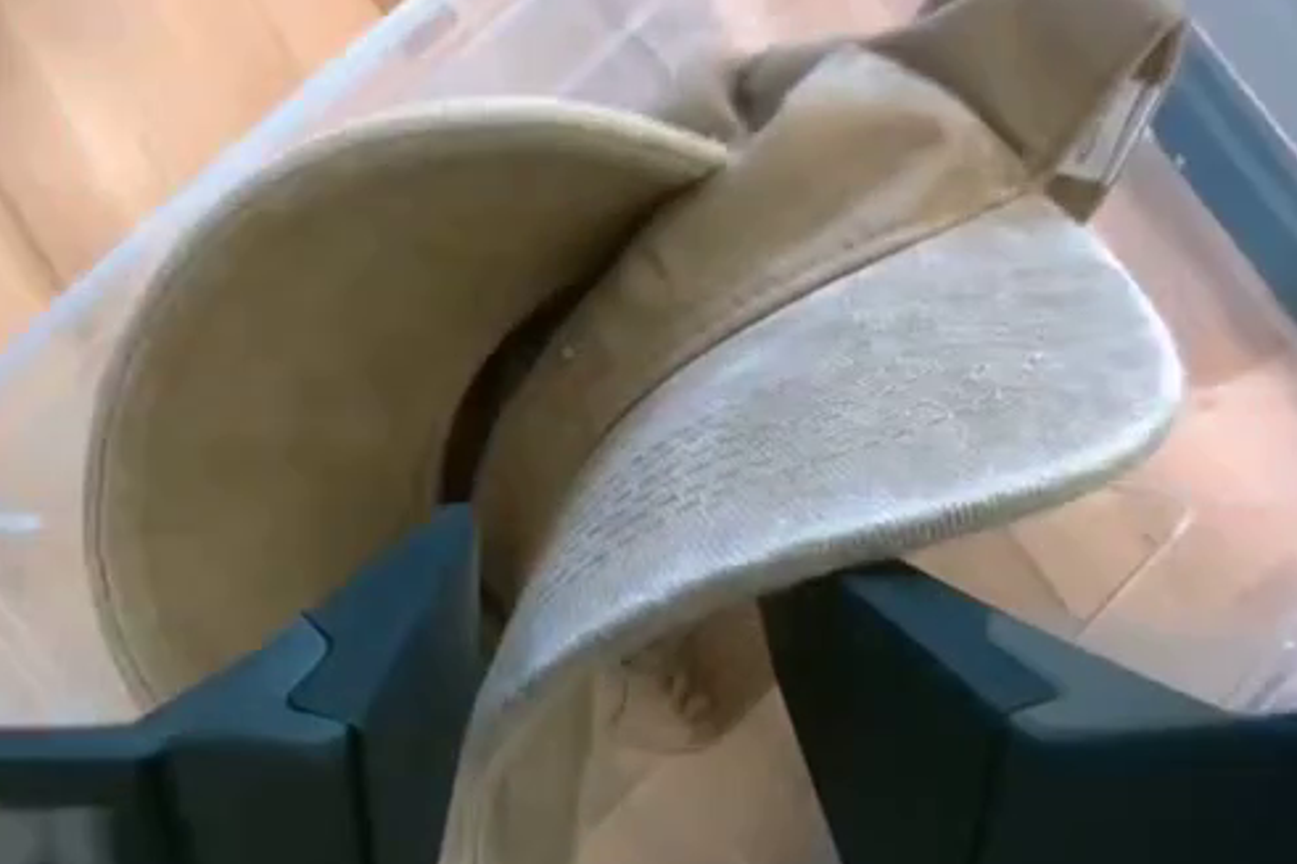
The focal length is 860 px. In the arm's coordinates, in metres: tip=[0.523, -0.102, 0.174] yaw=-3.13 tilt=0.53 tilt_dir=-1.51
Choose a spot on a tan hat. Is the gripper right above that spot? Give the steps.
Tan hat: at (772, 384)
Spot straight below the gripper: (639, 554)
Gap right in the picture ≈ 0.016 m
Gap up in the picture ≈ 0.021 m
Picture right, in the arm's axes = (cos(yaw), sin(yaw)) = (cos(-3.13), sin(-3.13)) = (-1.000, -0.012)
Picture up, in the arm's axes = (-sin(yaw), cos(yaw)) = (0.012, -1.000)
Move = gap right * picture right + gap up * picture up = 0.016 * (-1.000, -0.012) + 0.021 * (0.012, -1.000) = (-0.016, -0.021) m
New position = tip + move = (0.523, -0.102) + (-0.016, -0.021) = (0.507, -0.123) m
Distance to move = sqrt((-0.016)^2 + (-0.021)^2) = 0.026 m
Lined up (within 0.02 m)? 0.026 >= 0.02, so no
